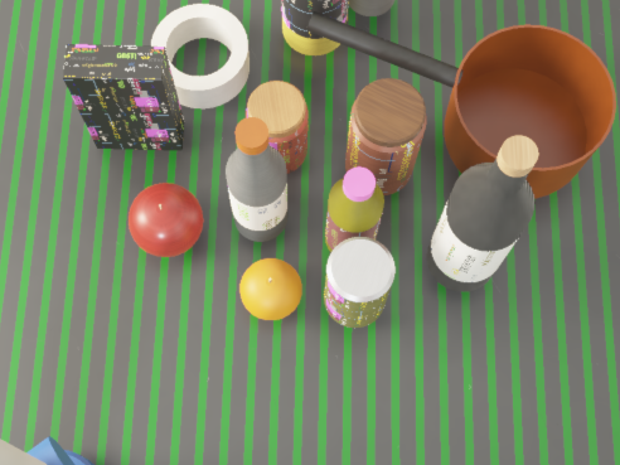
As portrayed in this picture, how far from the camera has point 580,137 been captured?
1.129 metres

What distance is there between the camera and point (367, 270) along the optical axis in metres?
0.955

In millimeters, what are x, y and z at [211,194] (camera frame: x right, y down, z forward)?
(-111, -43, 1107)

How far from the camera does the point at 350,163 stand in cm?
106.6

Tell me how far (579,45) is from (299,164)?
329 millimetres

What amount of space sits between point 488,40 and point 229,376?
0.456 meters

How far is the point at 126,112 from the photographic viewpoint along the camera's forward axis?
1027 mm

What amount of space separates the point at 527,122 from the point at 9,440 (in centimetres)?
66.7

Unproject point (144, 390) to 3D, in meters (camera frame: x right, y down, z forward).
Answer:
(-0.175, 0.166, 1.038)

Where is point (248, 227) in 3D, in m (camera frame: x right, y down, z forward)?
(-0.065, -0.005, 1.048)

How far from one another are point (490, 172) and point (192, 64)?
1.489 ft

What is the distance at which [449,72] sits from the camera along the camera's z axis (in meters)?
1.051

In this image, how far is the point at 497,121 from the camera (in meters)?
1.134

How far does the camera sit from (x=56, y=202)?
43.38 inches

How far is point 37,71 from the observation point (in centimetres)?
115.2

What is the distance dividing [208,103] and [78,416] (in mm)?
377

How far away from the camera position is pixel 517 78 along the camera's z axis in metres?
1.152
